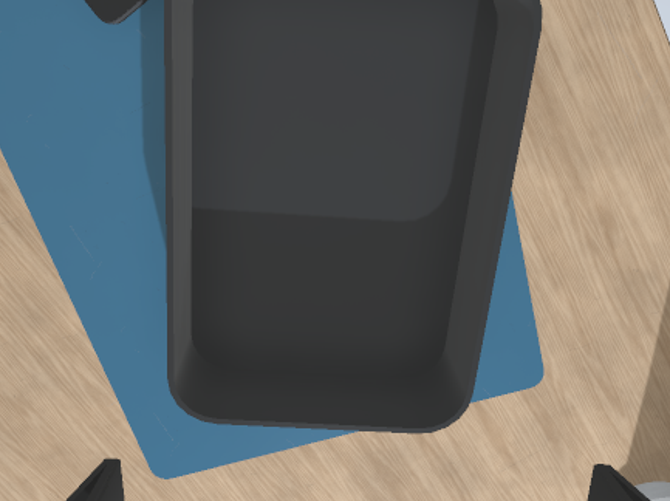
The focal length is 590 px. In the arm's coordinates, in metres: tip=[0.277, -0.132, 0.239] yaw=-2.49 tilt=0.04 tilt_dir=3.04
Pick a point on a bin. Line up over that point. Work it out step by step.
Bin: at (338, 177)
Where the gripper would land: (319, 186)
Error right in the picture ≈ 0.012 m
Error up in the picture ≈ 0.006 m
Picture right, in the arm's axes = (cos(yaw), sin(yaw)) = (cos(-2.49), sin(-2.49)) = (-0.795, -0.606)
Picture up, in the arm's axes = (-sin(yaw), cos(yaw)) = (0.606, -0.795)
Move = error right · picture right + error up · picture up = 0.012 · (-0.795, -0.606) + 0.006 · (0.606, -0.795) = (-0.006, -0.012) m
New position = tip + move = (0.277, -0.132) + (-0.006, -0.012) = (0.271, -0.144) m
Length of the move = √((-0.006)² + (-0.012)²) = 0.013 m
Lined up before the move (within 0.02 m)? 0.013 < 0.02, so yes
